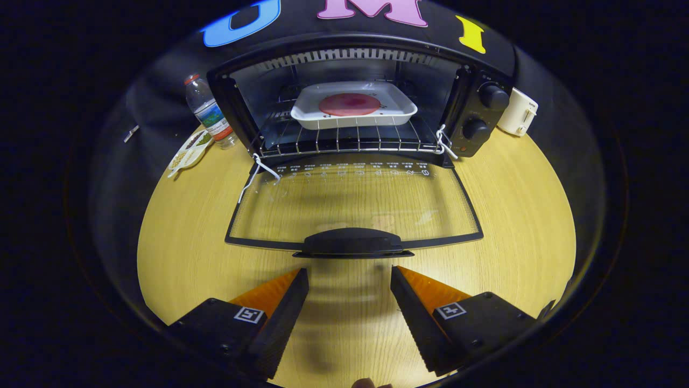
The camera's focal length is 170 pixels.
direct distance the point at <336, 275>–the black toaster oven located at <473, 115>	27.4 cm.
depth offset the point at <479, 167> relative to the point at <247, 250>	7.4 cm.
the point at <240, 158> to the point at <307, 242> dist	23.6 cm.
